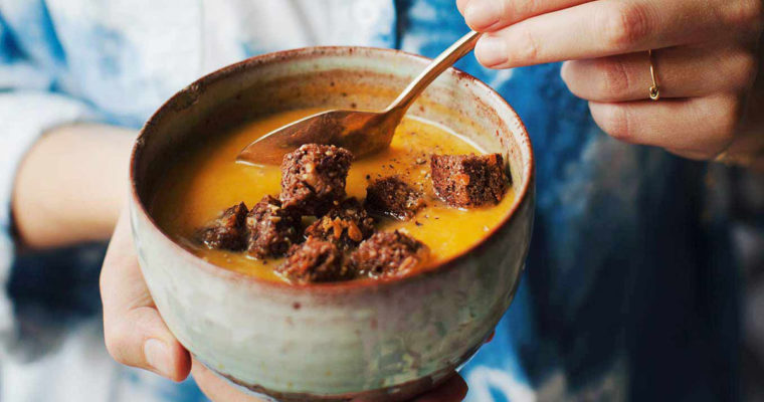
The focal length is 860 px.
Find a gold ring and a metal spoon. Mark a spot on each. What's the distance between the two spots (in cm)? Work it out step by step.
Gold ring: pixel (654, 78), depth ≈ 31.1 cm
Metal spoon: pixel (353, 122), depth ≈ 29.9 cm
Offset in the image plane ≈ 11.0 cm
Depth offset = 31.1 - 29.9 = 1.2 cm
Distance = √(offset in the image plane² + depth offset²) = √(11.0² + 1.2²) = 11.1 cm
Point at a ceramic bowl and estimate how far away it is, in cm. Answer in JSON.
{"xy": [339, 313], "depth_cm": 21.8}
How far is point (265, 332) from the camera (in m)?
0.22
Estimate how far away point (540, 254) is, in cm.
40.8
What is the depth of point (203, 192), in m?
0.29
